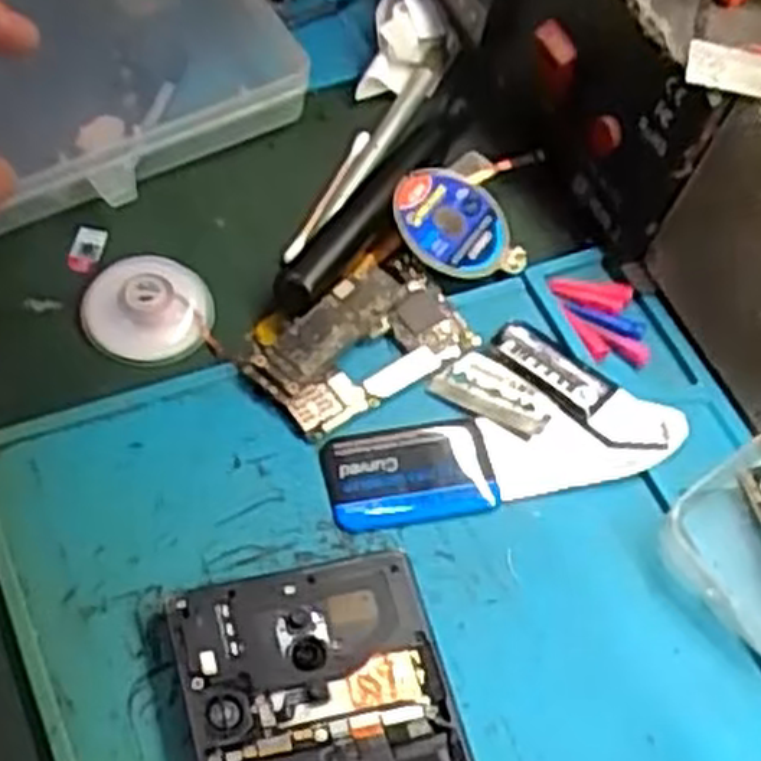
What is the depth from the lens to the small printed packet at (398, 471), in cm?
34.7
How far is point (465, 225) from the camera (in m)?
0.387
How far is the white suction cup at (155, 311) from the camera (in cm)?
36.9
